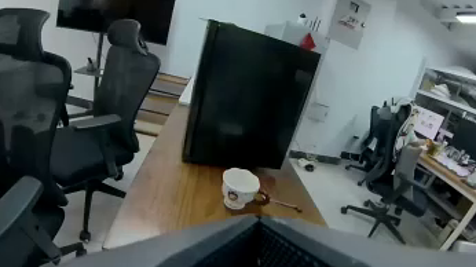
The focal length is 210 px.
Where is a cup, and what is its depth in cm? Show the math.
Location: (237, 197)
Edges: (222, 189), (259, 189)
Span in the image = 259 − 222 = 37 px
True span ≈ 10.2 cm
Distance from the camera = focal length × true span / span in the image = 210 × 10.2 / 37 = 57.9 cm
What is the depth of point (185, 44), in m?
2.108
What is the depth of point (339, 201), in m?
1.954
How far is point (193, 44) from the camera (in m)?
2.123
